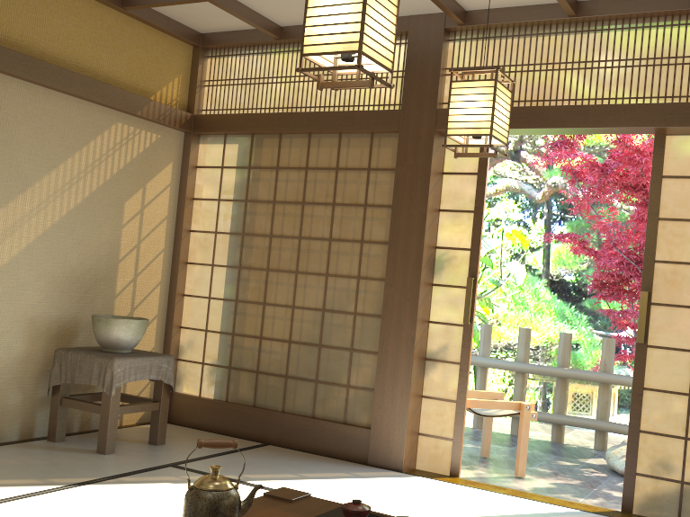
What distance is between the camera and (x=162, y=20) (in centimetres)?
588

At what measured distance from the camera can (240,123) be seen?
5.98 meters

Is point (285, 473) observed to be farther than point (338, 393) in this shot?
No

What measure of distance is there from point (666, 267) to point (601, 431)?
296 centimetres

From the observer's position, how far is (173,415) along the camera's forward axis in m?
6.14

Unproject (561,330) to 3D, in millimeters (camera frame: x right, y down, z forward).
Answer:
(2963, 983, 10759)

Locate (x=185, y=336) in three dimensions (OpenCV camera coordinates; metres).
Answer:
(-1.23, 0.60, 6.20)

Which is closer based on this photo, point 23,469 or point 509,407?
point 23,469

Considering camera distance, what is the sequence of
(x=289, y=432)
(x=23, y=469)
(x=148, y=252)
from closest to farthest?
(x=23, y=469) → (x=289, y=432) → (x=148, y=252)

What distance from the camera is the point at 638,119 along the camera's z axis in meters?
4.53

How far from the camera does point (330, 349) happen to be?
18.2 ft

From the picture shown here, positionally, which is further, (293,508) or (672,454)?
(672,454)

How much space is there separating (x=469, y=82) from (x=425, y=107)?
5.66ft

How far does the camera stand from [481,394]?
20.5 ft

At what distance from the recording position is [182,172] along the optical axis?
6228mm

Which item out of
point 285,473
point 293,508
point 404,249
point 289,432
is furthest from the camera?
point 289,432

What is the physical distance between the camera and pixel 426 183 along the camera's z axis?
5169 mm

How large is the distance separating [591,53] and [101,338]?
351cm

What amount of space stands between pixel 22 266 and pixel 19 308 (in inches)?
10.4

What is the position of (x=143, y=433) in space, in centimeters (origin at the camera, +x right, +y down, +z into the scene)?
(-140, 122, 559)

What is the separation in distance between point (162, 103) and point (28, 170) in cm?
121

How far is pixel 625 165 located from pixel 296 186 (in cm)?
301

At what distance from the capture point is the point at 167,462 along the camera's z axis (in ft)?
15.8
